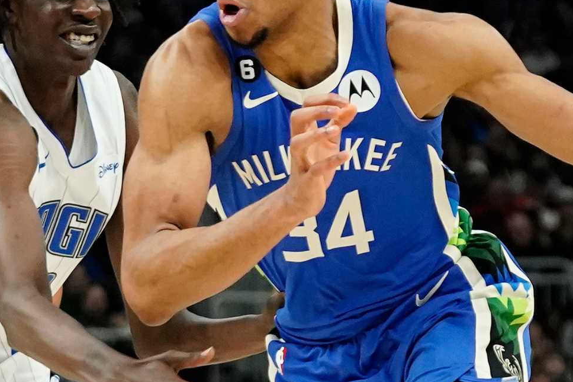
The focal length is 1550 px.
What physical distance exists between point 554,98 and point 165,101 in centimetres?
104

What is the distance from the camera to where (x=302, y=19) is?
13.9 feet

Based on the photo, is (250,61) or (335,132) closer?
(335,132)

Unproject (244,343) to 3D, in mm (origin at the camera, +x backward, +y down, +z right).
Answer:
(-4799, 475, -130)

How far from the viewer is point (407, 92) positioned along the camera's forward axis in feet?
13.7

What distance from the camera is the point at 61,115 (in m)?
4.57

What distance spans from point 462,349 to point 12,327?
1.16 meters

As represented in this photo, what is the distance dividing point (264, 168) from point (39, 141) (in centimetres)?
71

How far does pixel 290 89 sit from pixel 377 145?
288 mm

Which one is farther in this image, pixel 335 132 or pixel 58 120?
pixel 58 120

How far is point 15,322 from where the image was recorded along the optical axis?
3.82 meters

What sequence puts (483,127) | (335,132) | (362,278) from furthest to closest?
(483,127) > (362,278) > (335,132)

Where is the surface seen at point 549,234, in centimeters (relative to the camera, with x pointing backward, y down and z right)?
(-1363, 39, 232)

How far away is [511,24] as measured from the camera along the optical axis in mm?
17781

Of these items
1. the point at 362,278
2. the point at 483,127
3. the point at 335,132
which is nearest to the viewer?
the point at 335,132

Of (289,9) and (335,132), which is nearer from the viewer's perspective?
(335,132)

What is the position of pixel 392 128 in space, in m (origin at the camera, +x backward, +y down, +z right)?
(-4.15, -0.17, 0.28)

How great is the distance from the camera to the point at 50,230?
14.9 feet

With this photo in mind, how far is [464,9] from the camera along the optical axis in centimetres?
1762

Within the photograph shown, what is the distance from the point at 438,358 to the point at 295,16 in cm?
100

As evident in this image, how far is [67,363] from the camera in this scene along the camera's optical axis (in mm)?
3632

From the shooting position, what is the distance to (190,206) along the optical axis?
12.9 ft

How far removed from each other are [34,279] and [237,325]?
40.8 inches
